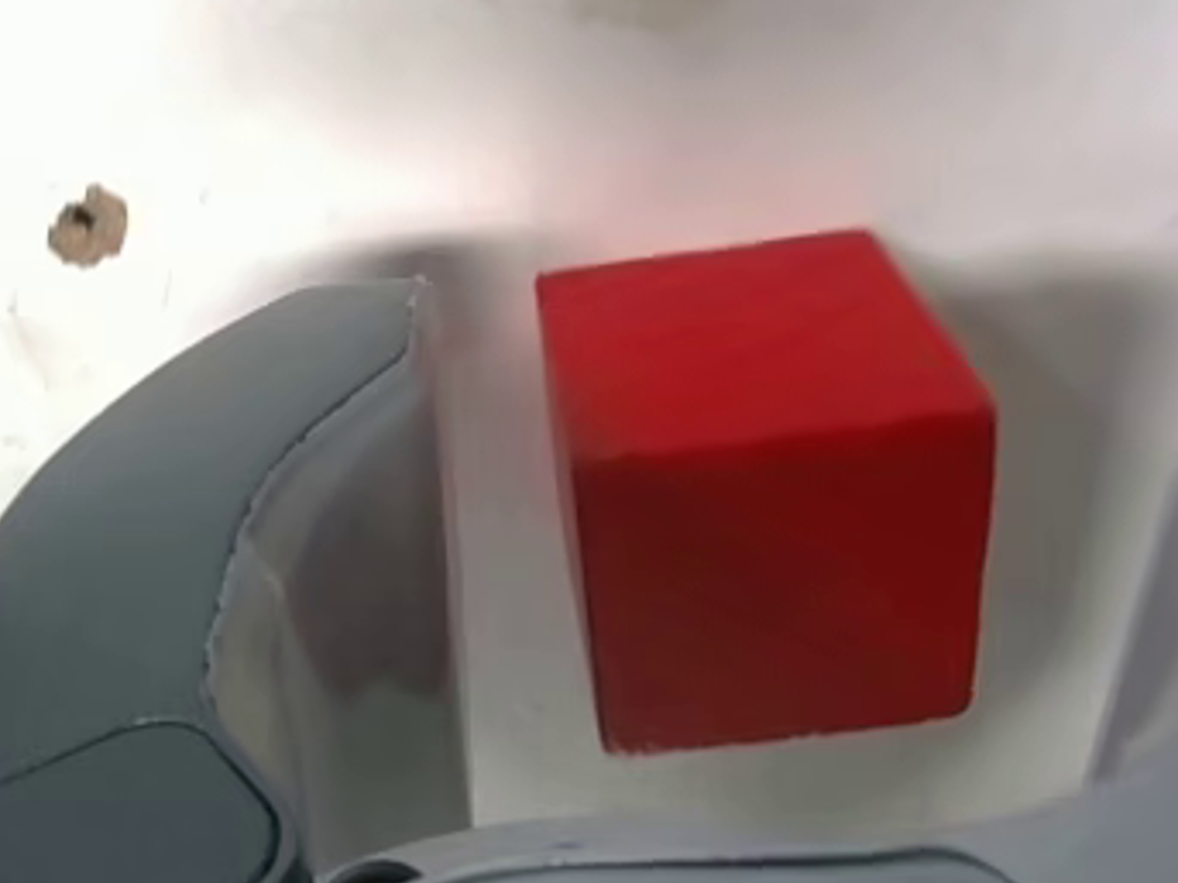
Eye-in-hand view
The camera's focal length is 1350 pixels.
The true width of the red cube at <774, 493> is 3.9 centimeters.
Seen from the camera, the red cube at <774, 493> lies at a depth of 12.5 centimeters.
